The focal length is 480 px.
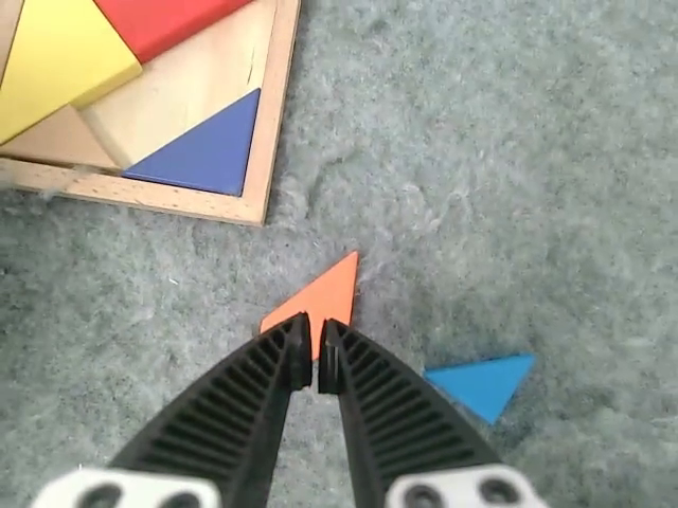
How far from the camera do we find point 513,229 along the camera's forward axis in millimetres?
216

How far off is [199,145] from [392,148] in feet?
0.273

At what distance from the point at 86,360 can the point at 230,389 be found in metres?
0.121

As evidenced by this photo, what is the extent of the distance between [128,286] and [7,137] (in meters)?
0.074

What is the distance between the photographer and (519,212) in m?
0.218

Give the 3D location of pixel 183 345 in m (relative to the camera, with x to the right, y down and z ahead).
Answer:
(-0.067, 0.037, 0.193)

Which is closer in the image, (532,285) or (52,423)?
(52,423)

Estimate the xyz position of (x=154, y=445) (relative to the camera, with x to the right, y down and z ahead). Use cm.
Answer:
(-3.3, 3.3, 8.2)

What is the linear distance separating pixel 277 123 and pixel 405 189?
0.205ft

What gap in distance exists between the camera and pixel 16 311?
0.617 feet

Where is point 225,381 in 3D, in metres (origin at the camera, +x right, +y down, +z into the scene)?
(-0.026, 0.026, 0.099)

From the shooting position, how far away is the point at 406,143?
0.217 meters

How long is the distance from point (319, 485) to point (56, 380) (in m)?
0.110

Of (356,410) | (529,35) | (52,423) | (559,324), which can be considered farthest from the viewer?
(529,35)

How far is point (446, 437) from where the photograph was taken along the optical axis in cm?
8.7

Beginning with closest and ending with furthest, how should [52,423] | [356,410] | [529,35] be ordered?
[356,410] → [52,423] → [529,35]

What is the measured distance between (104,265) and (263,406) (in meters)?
0.132

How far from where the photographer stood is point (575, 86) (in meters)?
0.231

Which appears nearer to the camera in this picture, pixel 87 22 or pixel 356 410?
pixel 356 410

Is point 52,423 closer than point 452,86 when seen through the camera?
Yes

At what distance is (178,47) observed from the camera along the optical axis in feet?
0.686

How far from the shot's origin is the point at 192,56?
0.209 meters

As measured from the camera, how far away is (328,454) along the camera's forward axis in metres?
0.193
